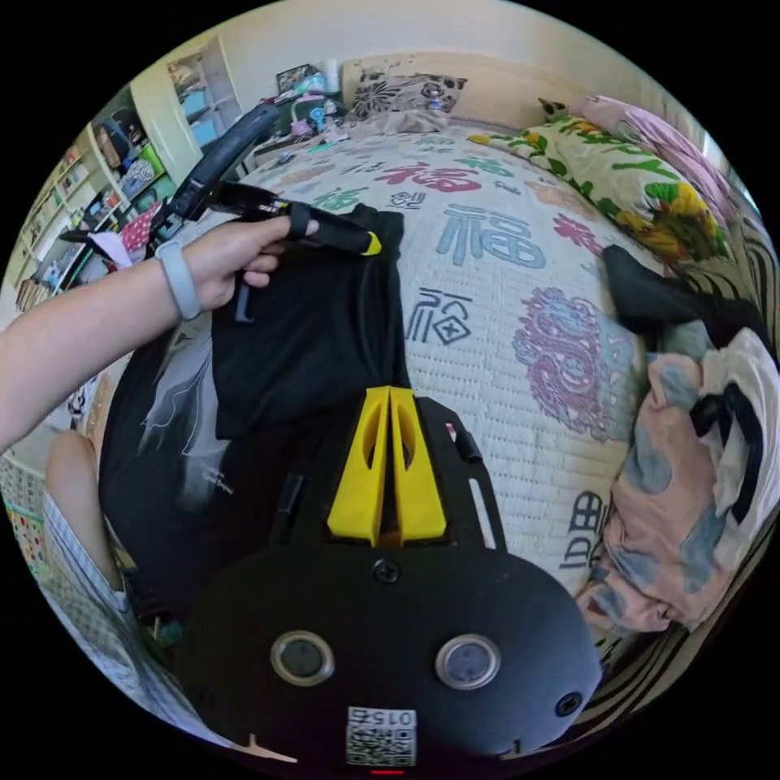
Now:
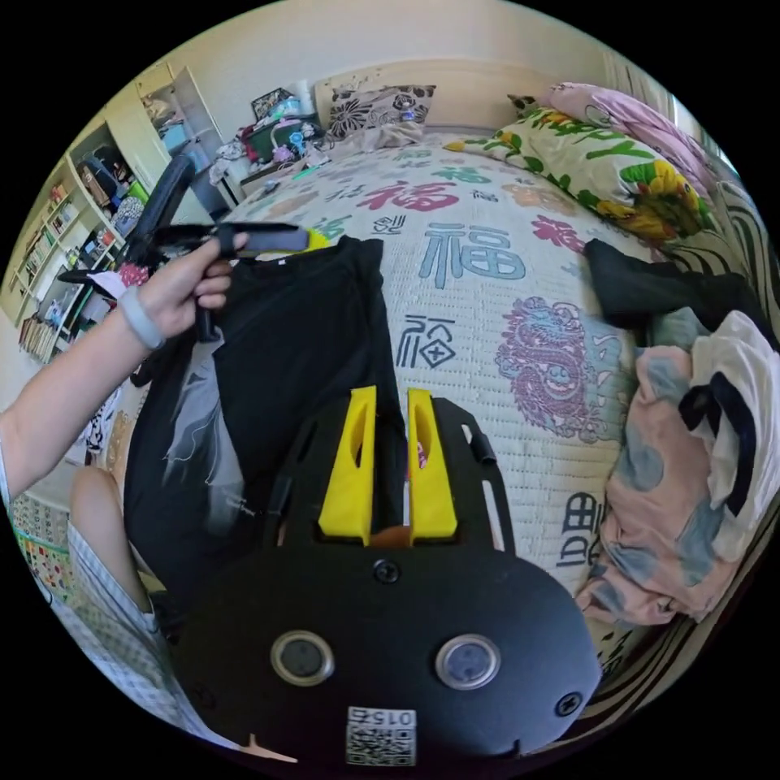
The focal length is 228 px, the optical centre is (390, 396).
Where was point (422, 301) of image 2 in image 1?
[439, 276]
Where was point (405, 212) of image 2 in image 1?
[425, 190]
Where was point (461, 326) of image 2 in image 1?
[479, 305]
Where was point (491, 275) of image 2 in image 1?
[512, 261]
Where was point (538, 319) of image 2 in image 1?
[556, 310]
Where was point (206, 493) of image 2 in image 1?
[182, 465]
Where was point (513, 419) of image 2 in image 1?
[527, 407]
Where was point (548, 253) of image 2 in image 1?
[567, 250]
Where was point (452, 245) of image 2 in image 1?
[472, 227]
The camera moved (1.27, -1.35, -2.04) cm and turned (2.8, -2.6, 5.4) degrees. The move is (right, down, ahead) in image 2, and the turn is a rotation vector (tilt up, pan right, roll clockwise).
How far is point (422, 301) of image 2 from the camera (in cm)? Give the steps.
Same point in image 1: (439, 276)
Lens distortion: too large to triangulate
Depth ≈ 23.7 cm
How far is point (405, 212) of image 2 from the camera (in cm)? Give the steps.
Same point in image 1: (425, 190)
Lens distortion: too large to triangulate
Depth ≈ 32.6 cm
